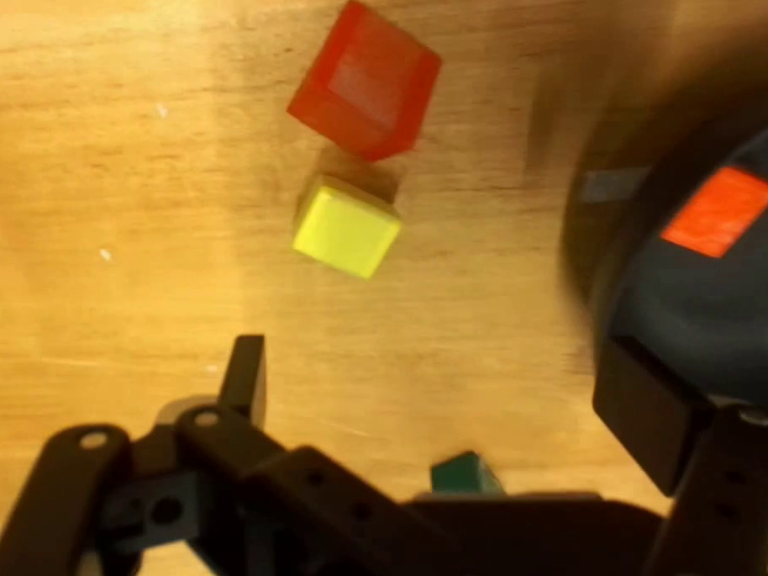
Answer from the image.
If I drew a straight line from the green block at <460, 476> to the red block at <363, 93>, how long would it be?
A) 114mm
B) 716mm
C) 388mm
D) 210mm
Answer: D)
Wider than 90mm? I mean the yellow block at <348, 221>.
A) Yes
B) No
Answer: B)
What distance is the yellow block at <348, 221> from the camera at?
A) 107mm
B) 227mm
C) 51mm
Answer: B)
